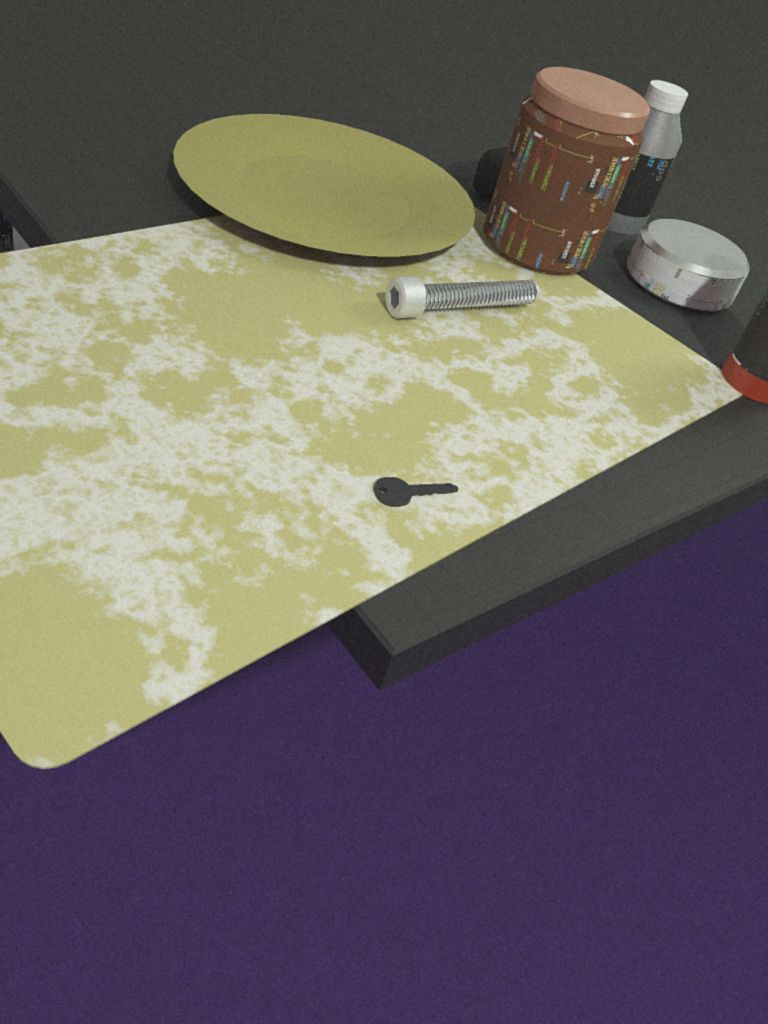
what is distance of the plate near <324, 185> to the camera
Answer in centimeters.
67.5cm
Guess how far the jar near <565, 170> is from the lens. Answer in centimeters.
60.3cm
From where this photo was taken, how far away is the can near <687, 265>? Answer in centimeters.
64.7cm
Is the spot at <209, 709> or is the bolt near <423, 297> the farther one from the camera?
the spot at <209, 709>
Estimate, in the real 3D scene, the distance from the jar near <565, 170> to the plate near <324, 185>. Answer in centimeters.
18.0cm
Which is the more faraway one, the spot at <102, 963> or the spot at <535, 224>?
the spot at <102, 963>
Determine the distance from the bolt near <423, 297> to the spot at <209, 709>. Answer in centimeters.
97.8cm
